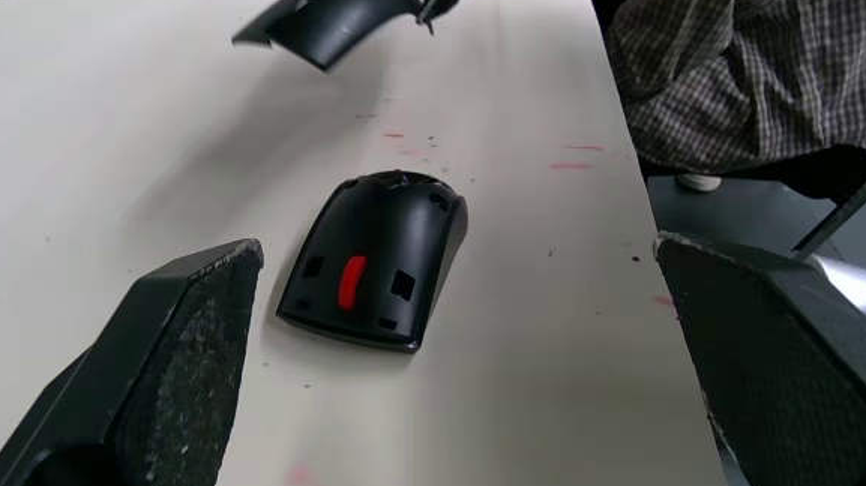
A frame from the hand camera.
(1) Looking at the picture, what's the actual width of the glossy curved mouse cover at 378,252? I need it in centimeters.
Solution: 5.8 cm
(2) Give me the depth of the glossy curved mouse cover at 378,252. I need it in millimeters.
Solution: 228 mm
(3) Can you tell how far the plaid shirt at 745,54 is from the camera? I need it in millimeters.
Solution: 795 mm
